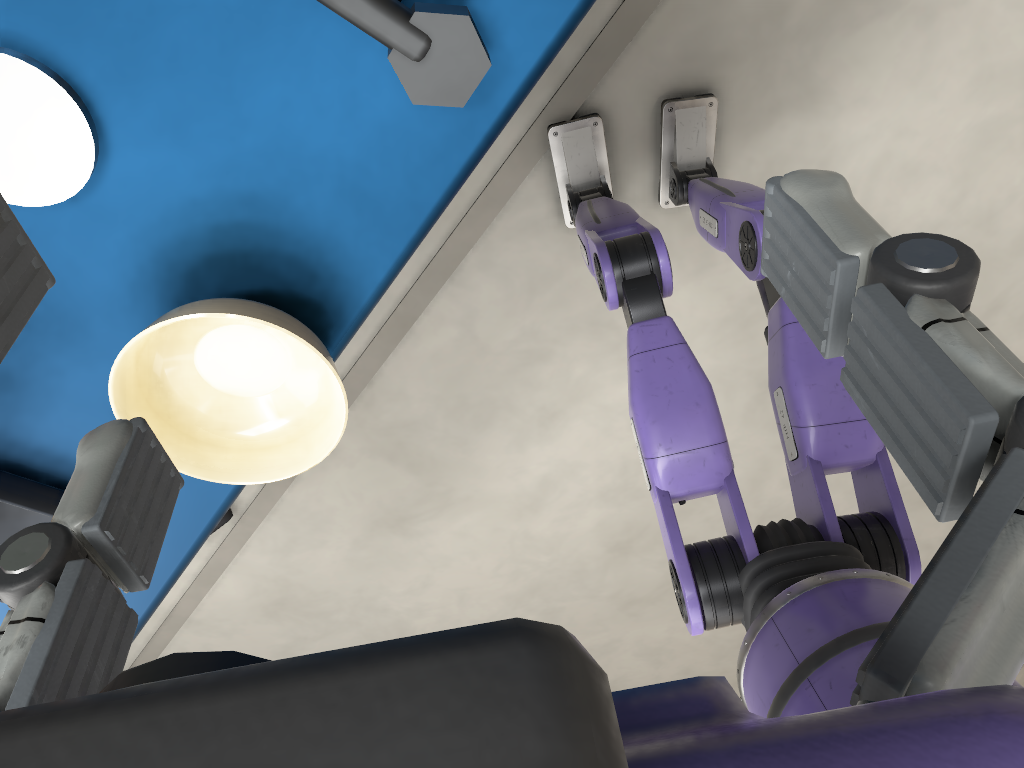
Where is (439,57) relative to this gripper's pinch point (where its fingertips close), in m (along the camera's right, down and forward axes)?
(-0.023, -0.157, 0.274)

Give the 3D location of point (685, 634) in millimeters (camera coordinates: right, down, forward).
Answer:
(557, 805, 2547)

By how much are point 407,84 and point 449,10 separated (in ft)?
0.144

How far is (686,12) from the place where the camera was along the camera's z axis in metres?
1.311

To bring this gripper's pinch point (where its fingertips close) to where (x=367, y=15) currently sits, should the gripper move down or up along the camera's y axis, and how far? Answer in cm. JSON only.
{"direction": "up", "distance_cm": 17.1}

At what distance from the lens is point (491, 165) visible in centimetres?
144.8

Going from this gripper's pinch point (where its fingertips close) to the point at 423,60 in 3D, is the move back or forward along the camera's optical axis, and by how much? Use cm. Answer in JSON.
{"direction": "forward", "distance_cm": 27.4}

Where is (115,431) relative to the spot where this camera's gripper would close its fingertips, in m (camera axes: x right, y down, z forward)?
(-0.064, 0.028, 0.007)

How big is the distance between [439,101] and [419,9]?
0.157 feet

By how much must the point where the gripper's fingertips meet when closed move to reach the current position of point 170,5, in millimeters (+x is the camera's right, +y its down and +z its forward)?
(-163, -180, 262)

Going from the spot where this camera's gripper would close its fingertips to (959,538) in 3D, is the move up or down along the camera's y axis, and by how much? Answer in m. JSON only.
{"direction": "down", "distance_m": 0.035}

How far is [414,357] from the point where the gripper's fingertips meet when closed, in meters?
1.575

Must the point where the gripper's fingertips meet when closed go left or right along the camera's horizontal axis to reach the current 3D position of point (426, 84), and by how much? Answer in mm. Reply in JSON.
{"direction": "left", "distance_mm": 31}

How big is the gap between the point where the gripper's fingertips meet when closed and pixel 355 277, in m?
0.393

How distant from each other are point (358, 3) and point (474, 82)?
0.236 ft

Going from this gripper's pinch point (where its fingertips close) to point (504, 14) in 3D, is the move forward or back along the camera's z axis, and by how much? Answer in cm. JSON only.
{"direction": "forward", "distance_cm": 28.2}

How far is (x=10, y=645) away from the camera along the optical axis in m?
0.126

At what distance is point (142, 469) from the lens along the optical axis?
6.31 inches

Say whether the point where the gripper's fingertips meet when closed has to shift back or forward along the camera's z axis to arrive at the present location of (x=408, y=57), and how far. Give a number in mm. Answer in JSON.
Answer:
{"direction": "forward", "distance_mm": 272}

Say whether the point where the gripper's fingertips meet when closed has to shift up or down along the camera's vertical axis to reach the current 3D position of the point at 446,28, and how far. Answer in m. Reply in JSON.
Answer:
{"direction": "up", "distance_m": 0.169}
